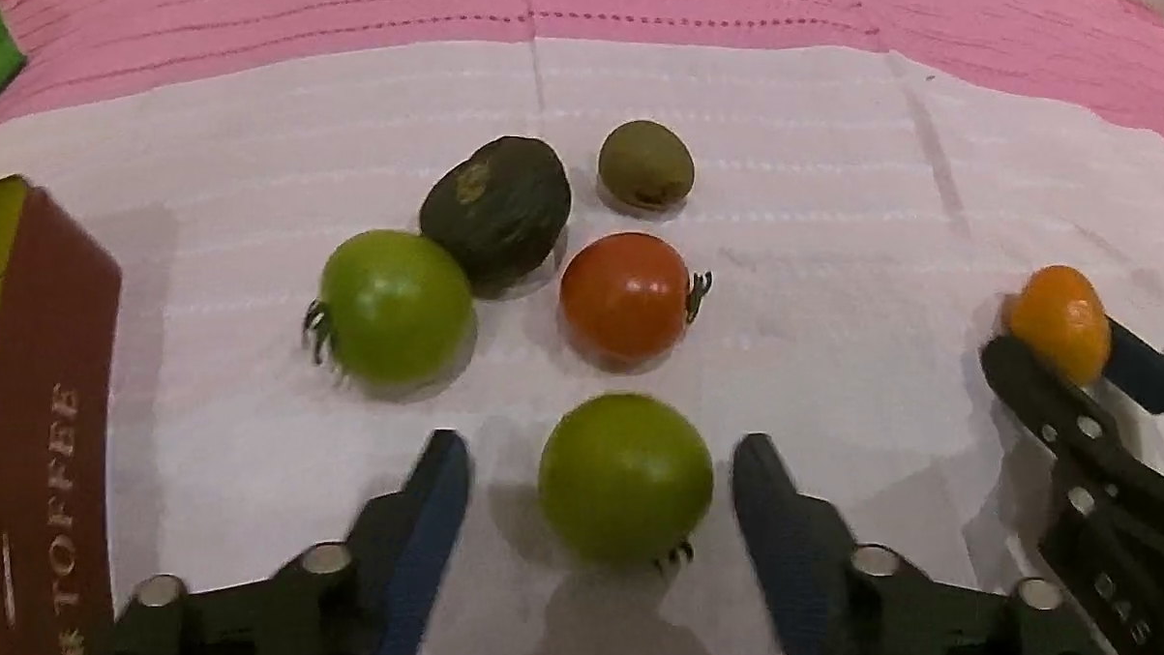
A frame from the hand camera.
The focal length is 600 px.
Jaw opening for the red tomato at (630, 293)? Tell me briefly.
Edge to edge, the red tomato at (630, 293) spans 1.2 inches.
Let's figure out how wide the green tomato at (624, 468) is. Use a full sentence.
The estimated width of the green tomato at (624, 468) is 1.4 inches.
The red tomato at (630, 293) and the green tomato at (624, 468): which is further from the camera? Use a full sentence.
Of the red tomato at (630, 293) and the green tomato at (624, 468), the one sitting further away is the red tomato.
